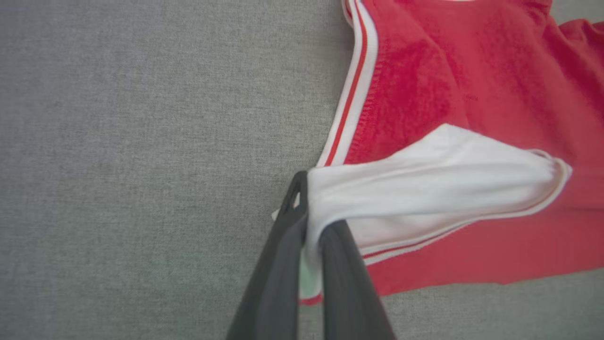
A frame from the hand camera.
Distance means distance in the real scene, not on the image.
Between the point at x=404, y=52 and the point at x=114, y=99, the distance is 180 millimetres.
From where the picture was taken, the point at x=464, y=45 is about 174 millimetres away.
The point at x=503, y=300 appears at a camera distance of 153 millimetres.
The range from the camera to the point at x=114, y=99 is 139 millimetres.
